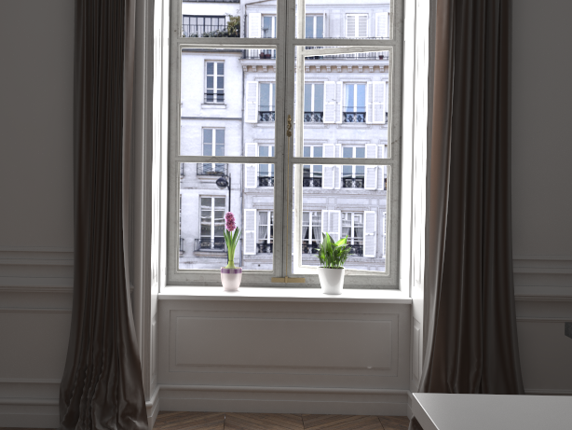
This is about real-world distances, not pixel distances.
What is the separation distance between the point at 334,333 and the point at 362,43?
1.78m

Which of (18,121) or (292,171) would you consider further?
(292,171)

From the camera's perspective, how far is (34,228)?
4429 mm

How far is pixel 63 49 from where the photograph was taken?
173 inches

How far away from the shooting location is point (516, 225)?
14.9ft

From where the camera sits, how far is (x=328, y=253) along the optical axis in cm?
495

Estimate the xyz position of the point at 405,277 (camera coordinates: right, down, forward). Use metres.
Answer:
(0.71, 0.37, 5.00)

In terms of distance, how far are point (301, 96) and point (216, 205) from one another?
8.57ft

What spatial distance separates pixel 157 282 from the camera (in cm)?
479

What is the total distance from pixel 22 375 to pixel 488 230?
262 cm

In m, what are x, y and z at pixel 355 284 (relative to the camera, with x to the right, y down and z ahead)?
(0.43, 0.43, 5.19)

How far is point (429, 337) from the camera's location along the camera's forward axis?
14.6 feet

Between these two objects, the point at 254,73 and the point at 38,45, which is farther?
the point at 254,73

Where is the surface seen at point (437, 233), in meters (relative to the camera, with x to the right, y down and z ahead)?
(0.79, 0.10, 4.40)

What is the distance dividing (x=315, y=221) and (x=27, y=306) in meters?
4.00

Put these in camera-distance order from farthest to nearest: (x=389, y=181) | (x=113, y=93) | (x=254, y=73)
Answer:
(x=254, y=73) > (x=389, y=181) > (x=113, y=93)

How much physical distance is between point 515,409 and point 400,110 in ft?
9.80

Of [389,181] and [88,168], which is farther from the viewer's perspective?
[389,181]

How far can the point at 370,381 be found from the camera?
490 cm

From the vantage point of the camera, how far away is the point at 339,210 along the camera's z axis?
8.03m

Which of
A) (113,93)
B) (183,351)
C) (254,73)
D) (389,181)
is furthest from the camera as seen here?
(254,73)

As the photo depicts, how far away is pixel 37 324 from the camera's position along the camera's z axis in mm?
4450

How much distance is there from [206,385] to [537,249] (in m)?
2.02
